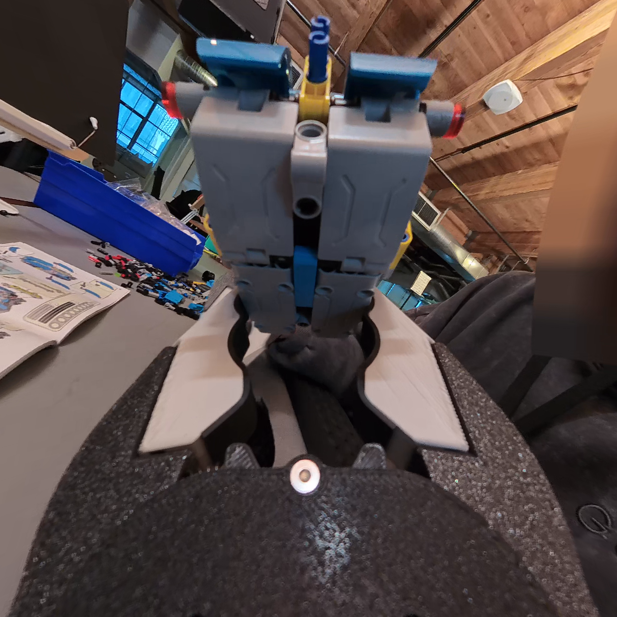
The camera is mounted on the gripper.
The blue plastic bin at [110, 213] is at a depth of 510 mm.
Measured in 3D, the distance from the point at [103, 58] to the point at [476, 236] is 5534 mm.
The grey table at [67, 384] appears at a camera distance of 190 mm.
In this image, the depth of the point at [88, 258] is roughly 409 mm.
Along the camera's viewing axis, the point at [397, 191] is 67 mm out.
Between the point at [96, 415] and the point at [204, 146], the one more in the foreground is the point at [204, 146].
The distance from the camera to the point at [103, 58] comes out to 435 mm.
